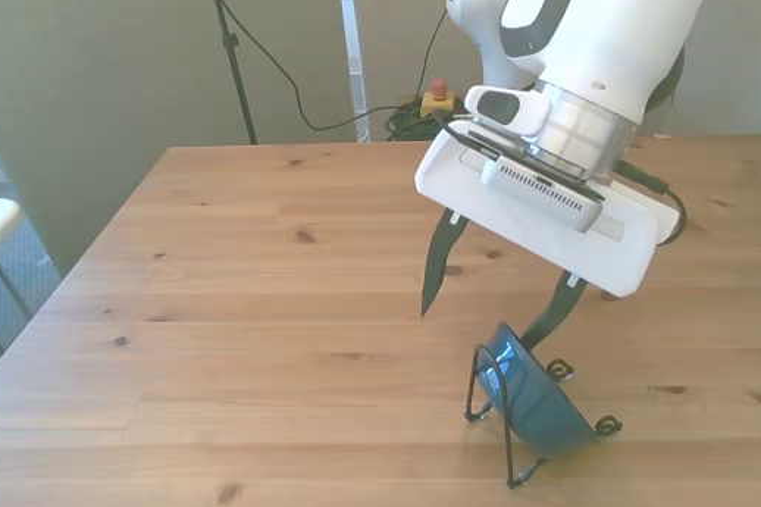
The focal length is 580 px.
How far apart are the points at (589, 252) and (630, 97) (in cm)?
12.1
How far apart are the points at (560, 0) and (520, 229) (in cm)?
18.2
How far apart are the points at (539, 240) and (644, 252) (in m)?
0.078
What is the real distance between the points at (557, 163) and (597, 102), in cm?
5.5
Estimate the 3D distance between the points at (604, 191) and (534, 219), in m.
0.058
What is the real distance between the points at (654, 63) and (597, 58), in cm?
4.1
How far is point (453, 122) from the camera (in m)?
0.464
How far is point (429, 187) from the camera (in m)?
0.481
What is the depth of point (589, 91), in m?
0.413
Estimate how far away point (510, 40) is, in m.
0.485
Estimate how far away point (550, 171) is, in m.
0.448
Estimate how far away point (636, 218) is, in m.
0.436
